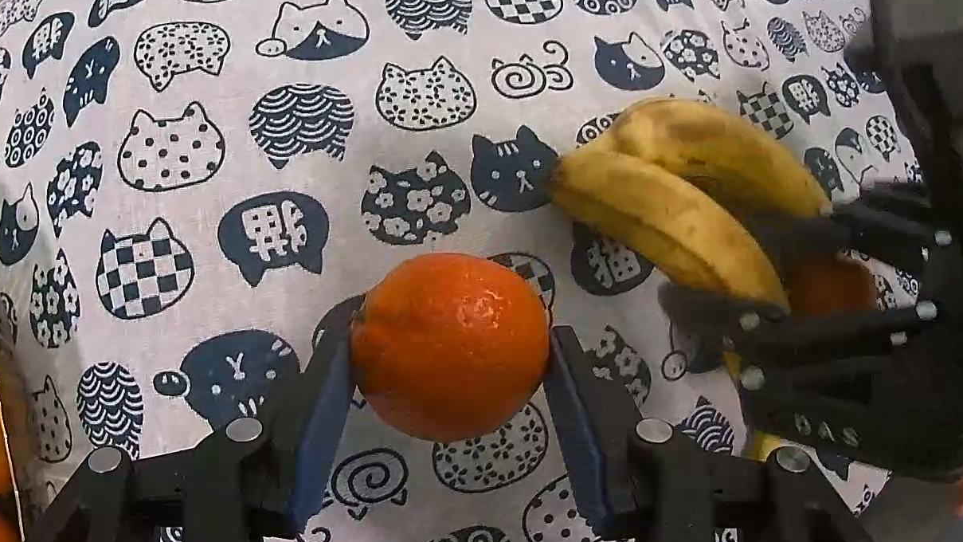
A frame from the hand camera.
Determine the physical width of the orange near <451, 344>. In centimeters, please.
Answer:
Approx. 4 cm
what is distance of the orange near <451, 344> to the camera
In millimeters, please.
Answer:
Approx. 99 mm
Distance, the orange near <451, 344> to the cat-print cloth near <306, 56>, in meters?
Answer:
Approx. 0.14 m
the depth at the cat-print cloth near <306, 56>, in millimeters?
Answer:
Approx. 191 mm
